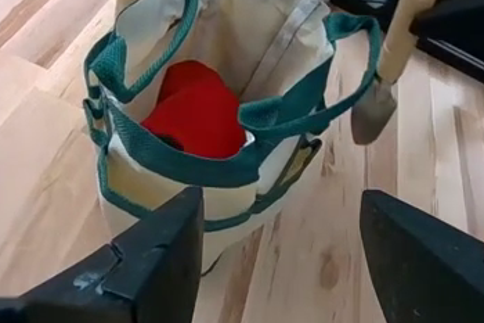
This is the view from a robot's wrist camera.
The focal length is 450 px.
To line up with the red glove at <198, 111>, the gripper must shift left.
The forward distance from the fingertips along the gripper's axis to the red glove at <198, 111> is 22 cm.
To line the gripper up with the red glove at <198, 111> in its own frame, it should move 4 cm to the left and 4 cm down.
